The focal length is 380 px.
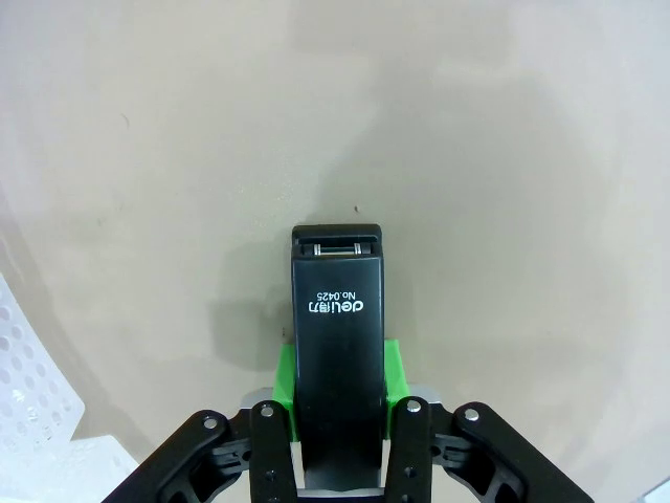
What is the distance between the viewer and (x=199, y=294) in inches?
5.92

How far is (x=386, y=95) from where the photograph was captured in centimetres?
12.3

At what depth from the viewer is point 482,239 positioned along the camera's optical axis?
0.142 meters

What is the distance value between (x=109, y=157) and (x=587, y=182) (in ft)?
0.644

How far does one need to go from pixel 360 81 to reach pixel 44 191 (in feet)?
0.469

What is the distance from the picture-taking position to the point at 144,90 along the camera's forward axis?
120 mm

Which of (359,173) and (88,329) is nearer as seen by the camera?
(359,173)

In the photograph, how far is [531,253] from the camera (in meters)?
0.144

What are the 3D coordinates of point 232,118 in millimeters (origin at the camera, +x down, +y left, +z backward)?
(-50, 37, -126)

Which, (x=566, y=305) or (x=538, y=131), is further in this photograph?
(x=566, y=305)

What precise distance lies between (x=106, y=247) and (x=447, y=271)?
0.471 feet

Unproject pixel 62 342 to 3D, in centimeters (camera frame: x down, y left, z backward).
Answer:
(4.4, 14.5, -16.2)

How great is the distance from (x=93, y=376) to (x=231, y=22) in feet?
0.601

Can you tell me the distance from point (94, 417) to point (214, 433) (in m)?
0.151

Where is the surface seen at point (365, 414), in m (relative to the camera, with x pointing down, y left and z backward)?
(0.048, -0.009, -0.112)

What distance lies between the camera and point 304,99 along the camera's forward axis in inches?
4.86

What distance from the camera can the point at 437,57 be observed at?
11.8 centimetres

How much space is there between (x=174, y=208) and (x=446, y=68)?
0.114 meters

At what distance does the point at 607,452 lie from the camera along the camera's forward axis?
0.200 meters

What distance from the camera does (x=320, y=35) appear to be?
0.378 ft

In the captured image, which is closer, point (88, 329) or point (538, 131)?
point (538, 131)
